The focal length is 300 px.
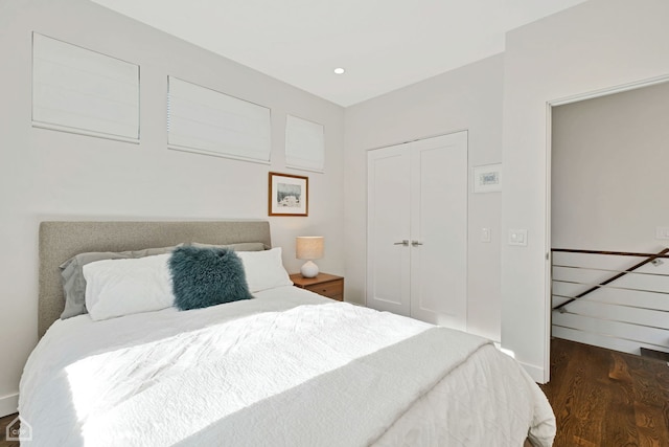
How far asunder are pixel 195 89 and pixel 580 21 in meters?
3.06

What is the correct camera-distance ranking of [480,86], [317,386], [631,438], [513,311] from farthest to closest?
[480,86] → [513,311] → [631,438] → [317,386]

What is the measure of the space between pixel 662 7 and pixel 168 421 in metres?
3.30

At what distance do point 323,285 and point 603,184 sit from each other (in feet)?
10.5

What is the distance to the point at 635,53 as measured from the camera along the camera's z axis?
78.0 inches

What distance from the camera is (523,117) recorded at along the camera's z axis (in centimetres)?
243

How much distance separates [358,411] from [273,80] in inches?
130

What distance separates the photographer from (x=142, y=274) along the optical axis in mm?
1933

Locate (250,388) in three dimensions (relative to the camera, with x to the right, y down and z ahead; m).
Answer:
(-0.28, 0.54, 1.00)

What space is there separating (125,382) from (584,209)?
14.0 feet

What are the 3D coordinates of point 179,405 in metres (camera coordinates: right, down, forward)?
(-0.46, 0.54, 0.91)

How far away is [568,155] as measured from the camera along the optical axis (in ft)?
11.3

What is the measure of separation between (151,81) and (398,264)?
3.01 m

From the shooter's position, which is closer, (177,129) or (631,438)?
(631,438)

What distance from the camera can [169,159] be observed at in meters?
2.58

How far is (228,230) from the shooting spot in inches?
112

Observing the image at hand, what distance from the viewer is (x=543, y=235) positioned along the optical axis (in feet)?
7.62

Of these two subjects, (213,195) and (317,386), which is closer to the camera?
(317,386)

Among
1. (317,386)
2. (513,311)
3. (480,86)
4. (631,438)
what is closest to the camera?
(317,386)

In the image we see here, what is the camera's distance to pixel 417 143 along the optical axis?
3.42m

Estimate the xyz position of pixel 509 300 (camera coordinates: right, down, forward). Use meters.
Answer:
(1.44, 0.64, 2.50)

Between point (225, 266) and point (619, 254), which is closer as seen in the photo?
point (225, 266)

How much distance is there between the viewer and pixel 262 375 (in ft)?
3.56
